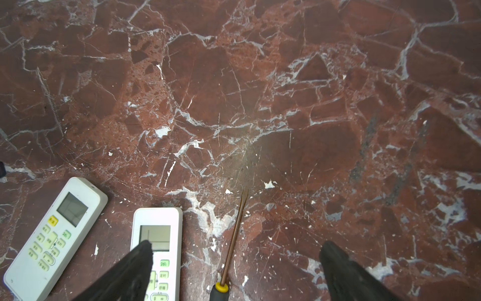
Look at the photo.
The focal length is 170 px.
measured fingertip distance to the white remote control at pixel (x=34, y=272):
26 cm
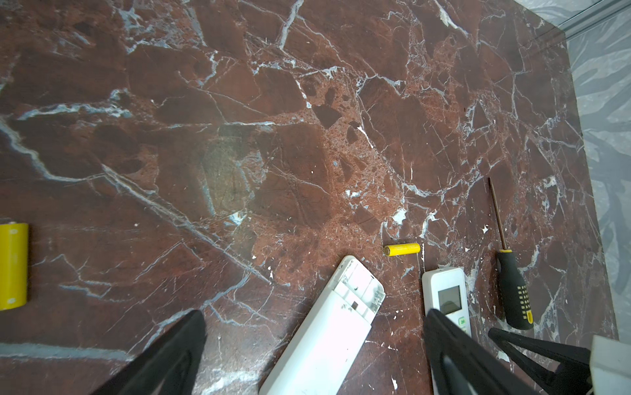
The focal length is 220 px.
measured fingertip distance to the bright yellow battery at pixel (x=395, y=250):
16 cm
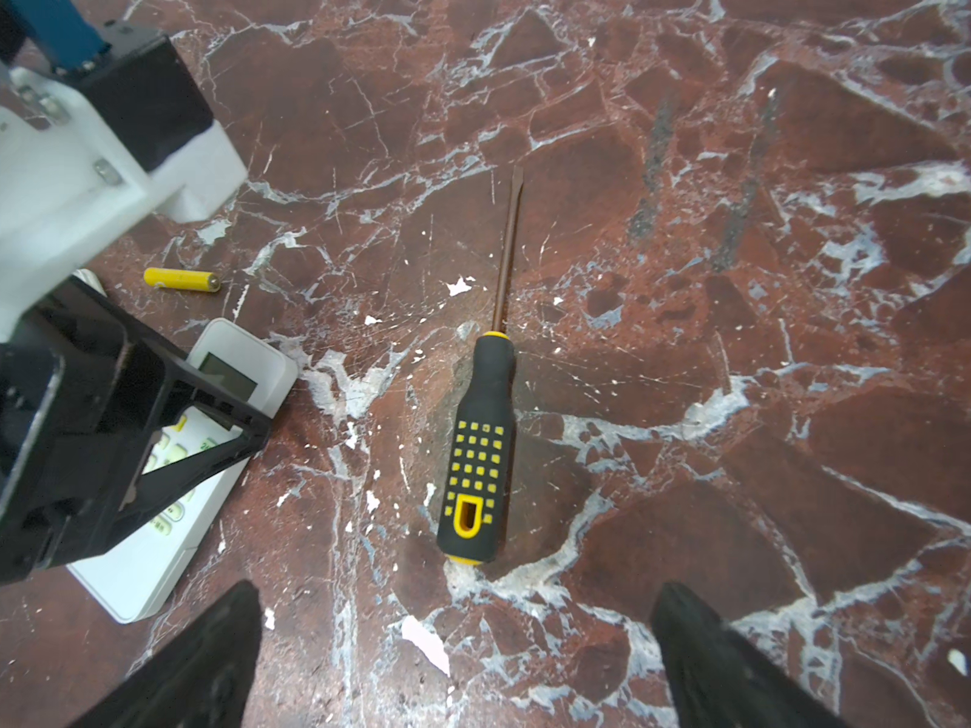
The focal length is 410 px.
measured fingertip distance to the yellow battery at pixel (x=158, y=276):
24 cm
